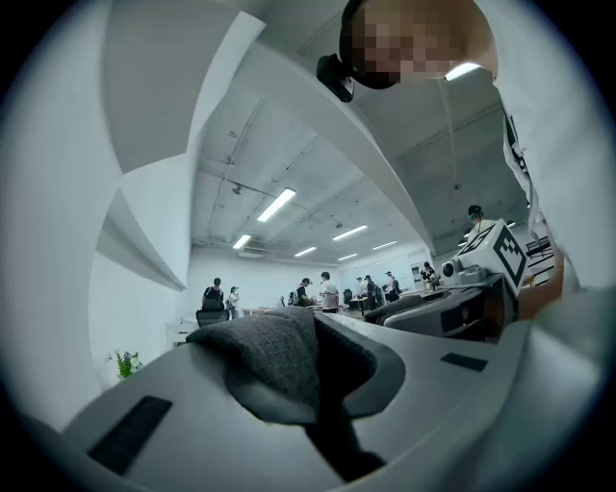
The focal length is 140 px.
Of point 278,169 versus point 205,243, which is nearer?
point 278,169

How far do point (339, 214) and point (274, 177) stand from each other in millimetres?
2707

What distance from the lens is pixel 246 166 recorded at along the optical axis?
8.226 ft

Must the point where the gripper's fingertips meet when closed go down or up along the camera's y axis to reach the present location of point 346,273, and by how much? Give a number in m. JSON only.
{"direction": "down", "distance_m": 1.292}

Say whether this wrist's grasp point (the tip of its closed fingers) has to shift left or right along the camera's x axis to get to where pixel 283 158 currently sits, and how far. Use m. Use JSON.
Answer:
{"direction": "left", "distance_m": 0.526}

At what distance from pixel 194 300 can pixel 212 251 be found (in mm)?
2247

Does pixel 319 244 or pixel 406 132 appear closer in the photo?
pixel 406 132

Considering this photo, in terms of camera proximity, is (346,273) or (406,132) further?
(346,273)

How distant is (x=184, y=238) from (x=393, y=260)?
7.978 meters

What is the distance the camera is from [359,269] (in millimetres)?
7130

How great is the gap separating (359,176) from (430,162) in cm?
185.7

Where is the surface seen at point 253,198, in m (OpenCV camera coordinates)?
(-1.451, -1.253, 3.474)

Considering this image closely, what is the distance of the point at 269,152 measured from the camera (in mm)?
2315

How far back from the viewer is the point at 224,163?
1994 millimetres

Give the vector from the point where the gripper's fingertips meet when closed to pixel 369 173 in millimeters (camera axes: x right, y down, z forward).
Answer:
(602, -827, 1256)

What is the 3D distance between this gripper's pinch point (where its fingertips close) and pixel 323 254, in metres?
7.324

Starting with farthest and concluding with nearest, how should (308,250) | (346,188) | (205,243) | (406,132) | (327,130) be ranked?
1. (308,250)
2. (205,243)
3. (346,188)
4. (406,132)
5. (327,130)

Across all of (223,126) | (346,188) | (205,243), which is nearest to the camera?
(223,126)

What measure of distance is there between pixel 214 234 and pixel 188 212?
300.6 cm

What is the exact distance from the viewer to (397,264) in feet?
21.565

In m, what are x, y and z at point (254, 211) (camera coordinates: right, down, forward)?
(-1.641, -1.045, 4.056)

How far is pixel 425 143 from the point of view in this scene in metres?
2.173

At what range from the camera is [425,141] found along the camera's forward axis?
2.133 metres

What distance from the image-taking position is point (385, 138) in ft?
7.297

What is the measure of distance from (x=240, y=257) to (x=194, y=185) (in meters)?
4.617

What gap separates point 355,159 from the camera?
1.198 meters

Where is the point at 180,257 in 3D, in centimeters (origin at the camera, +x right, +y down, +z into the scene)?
(-238.3, 17.8, 215.3)
